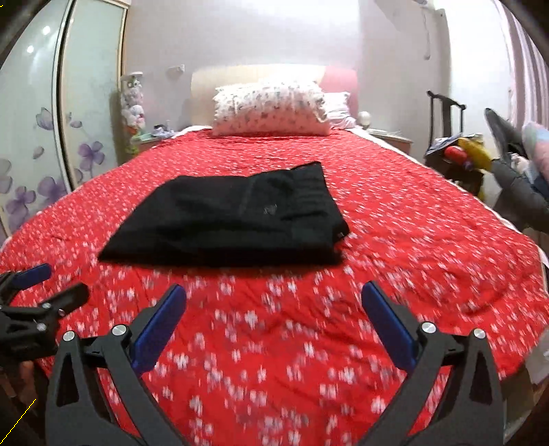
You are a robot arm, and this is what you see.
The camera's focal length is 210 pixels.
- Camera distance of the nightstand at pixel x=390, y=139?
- 1457 millimeters
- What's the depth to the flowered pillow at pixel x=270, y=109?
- 1032 millimeters
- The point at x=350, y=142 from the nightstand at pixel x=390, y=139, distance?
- 747 millimeters
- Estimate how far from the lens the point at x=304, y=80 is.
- 1059 millimeters
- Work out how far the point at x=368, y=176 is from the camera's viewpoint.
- 522 millimeters
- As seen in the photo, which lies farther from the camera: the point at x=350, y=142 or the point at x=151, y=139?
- the point at x=151, y=139
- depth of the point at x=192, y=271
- 204 millimeters
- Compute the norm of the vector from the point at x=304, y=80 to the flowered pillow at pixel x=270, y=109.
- 323 millimeters
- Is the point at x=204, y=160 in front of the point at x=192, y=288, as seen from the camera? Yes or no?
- no
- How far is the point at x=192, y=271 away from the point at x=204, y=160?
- 606 millimeters
